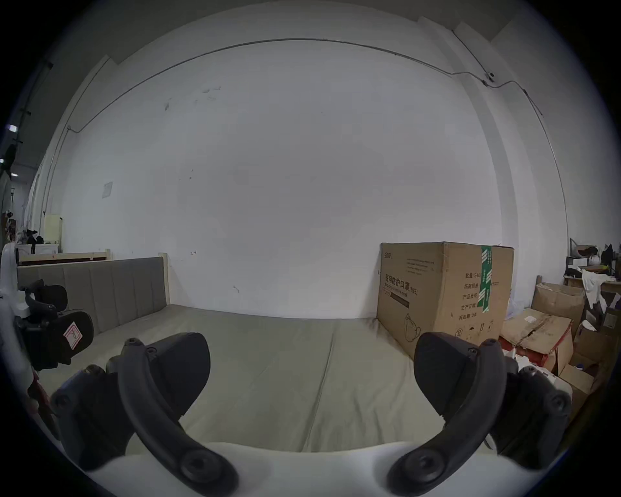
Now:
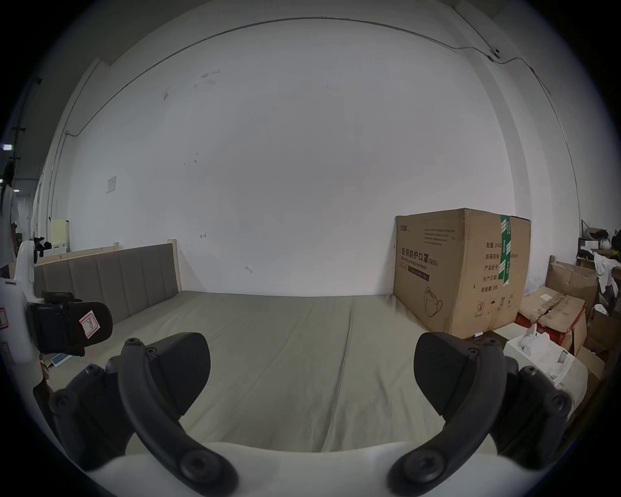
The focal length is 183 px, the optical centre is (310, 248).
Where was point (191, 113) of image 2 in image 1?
[190, 128]
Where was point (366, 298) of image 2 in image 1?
[350, 321]
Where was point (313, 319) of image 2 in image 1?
[296, 341]
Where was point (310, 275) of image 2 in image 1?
[296, 298]
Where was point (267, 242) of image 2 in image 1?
[255, 263]
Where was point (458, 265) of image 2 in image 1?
[435, 295]
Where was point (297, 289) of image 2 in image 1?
[282, 311]
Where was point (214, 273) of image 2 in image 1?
[202, 290]
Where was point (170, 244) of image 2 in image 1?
[161, 258]
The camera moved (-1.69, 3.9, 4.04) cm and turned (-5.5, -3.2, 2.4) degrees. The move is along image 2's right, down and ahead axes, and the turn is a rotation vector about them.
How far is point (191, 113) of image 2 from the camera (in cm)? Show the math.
In image 1: (190, 128)
Lens distortion: too large to triangulate
Depth by eye ≈ 101.1 cm
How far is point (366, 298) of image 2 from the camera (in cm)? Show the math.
In image 1: (350, 321)
Lens distortion: small
Corrected for the turn = (350, 321) rotated by (5.5, 3.2, -2.4) degrees = (362, 300)
Parallax in x = 362 - 366 = -4 px, too small to triangulate
Depth by eye ≈ 104.8 cm
